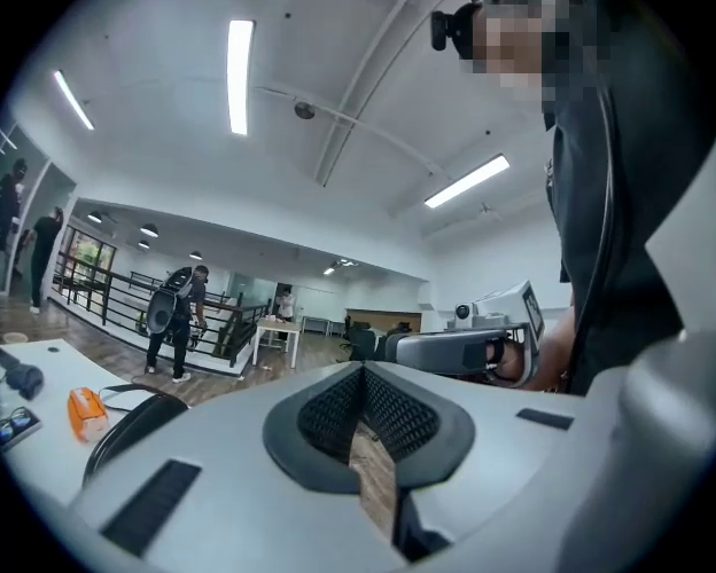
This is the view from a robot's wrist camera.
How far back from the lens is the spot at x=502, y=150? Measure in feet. 4.7 feet.
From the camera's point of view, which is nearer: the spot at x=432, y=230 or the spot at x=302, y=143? The nearer one is the spot at x=302, y=143.
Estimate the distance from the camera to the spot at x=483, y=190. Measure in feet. 7.1 feet from the camera.
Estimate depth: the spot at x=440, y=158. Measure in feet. It's 6.4 feet away.
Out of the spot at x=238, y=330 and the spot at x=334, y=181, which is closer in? That would be the spot at x=238, y=330.
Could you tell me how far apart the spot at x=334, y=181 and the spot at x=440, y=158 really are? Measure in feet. My estimate is 5.8 feet.
